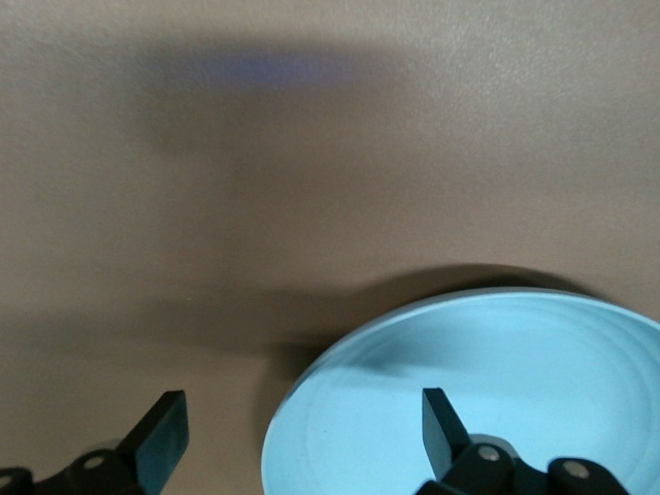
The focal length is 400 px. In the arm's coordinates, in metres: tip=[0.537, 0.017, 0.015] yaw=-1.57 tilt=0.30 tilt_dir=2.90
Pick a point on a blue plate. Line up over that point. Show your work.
Blue plate: pixel (485, 392)
Spot straight below the gripper: (309, 377)
Offset right in the picture ~ 0.079 m
Offset up in the picture ~ -0.012 m
Picture right, in the arm's axes = (cos(yaw), sin(yaw)) = (cos(-1.57), sin(-1.57)) = (0.001, -1.000)
Picture up, in the arm's axes = (-sin(yaw), cos(yaw)) = (1.000, 0.001)
Move = offset right * picture right + offset up * picture up = 0.079 * (0.001, -1.000) + (-0.012) * (1.000, 0.001) = (-0.012, -0.079) m
New position = tip + move = (0.537, 0.017) + (-0.012, -0.079) = (0.525, -0.062) m
Distance to move = sqrt((-0.012)**2 + (-0.079)**2) = 0.080 m
Lined up before the move (within 0.02 m)? 0.080 >= 0.02, so no
